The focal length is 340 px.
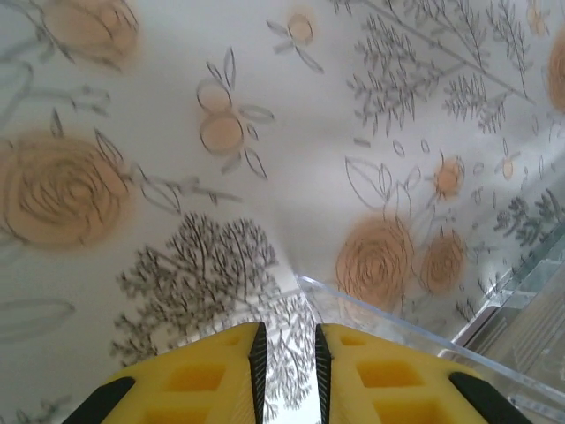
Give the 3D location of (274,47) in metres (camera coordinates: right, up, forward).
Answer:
(-0.003, 0.050, 0.103)

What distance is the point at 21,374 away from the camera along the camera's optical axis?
0.079m

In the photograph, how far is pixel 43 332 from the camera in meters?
0.081

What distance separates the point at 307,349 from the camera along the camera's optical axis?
12.1 cm

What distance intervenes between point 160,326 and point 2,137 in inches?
2.29

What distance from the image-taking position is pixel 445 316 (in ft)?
0.522

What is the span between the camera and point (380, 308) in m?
0.137

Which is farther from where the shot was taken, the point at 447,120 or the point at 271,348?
the point at 447,120

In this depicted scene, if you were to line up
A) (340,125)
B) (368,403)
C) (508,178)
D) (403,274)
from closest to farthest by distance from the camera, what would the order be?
1. (368,403)
2. (340,125)
3. (403,274)
4. (508,178)

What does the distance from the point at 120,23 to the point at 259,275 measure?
0.077 m

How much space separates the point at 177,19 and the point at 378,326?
0.412ft

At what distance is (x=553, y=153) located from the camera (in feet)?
0.643

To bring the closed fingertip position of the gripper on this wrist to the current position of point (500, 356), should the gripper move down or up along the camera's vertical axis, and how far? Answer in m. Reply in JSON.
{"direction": "down", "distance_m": 0.040}

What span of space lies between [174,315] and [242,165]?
0.047 meters

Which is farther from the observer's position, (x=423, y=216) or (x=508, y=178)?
(x=508, y=178)

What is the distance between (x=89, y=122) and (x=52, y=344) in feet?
0.178

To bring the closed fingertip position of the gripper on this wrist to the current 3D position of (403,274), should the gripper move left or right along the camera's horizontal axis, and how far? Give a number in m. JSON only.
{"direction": "right", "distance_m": 0.047}

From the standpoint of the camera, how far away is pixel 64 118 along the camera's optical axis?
7.9cm

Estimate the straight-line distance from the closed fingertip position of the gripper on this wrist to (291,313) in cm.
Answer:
2.2

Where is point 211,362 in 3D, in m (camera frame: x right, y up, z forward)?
(-0.015, -0.030, 0.069)

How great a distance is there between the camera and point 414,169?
139 mm

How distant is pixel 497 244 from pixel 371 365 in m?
0.142

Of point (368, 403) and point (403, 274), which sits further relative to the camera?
point (403, 274)

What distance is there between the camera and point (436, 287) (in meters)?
0.154

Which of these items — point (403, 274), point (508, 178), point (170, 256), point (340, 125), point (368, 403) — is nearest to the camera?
point (368, 403)

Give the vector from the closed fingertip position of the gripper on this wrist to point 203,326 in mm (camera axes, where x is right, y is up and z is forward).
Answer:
(-26, 1, 7)

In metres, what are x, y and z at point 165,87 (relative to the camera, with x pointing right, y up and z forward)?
(-0.031, 0.032, 0.089)
